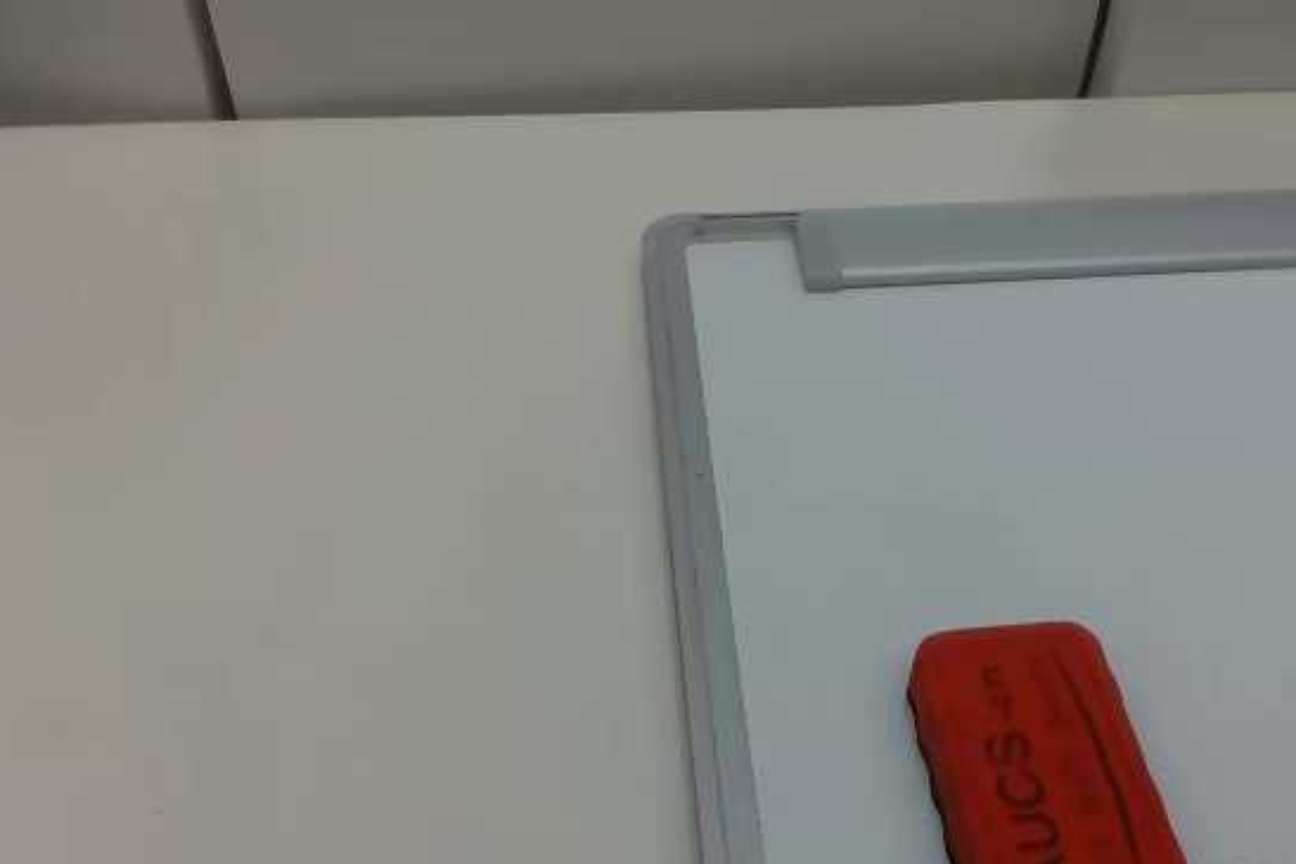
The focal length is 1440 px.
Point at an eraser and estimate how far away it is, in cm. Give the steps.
Position in the image: (1053, 808)
Edges: (945, 838), (1151, 782)
Apparent size = √((1151 − 945)² + (838 − 782)²) = 213 px
Actual size ≈ 5.9 cm
Depth = focal length × actual size ÷ apparent size = 1440 × 5.9 ÷ 213 = 39.9 cm
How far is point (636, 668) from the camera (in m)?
0.450
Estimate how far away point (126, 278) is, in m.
0.562
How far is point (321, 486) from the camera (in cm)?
49.5
